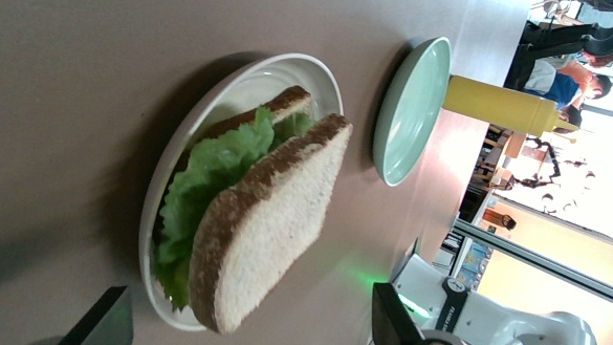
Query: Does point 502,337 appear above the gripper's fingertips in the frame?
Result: No.
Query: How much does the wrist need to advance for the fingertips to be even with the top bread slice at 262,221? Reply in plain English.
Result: The gripper's remaining advance to be level with the top bread slice at 262,221 is 35 mm.
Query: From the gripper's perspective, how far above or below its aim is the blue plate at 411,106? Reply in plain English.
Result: In the wrist camera image, the vertical offset of the blue plate from the gripper's pointing line is 73 mm up.
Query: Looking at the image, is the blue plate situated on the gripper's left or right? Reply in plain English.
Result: To grasp the blue plate, the jaws have to slide right.
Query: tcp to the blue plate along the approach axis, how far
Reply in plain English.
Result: Ignoring sideways offset, the blue plate is ahead of the fingertips along the gripper's pointing direction by 398 mm.
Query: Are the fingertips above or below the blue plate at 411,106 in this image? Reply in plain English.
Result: In the image, the fingertips are below the blue plate at 411,106.
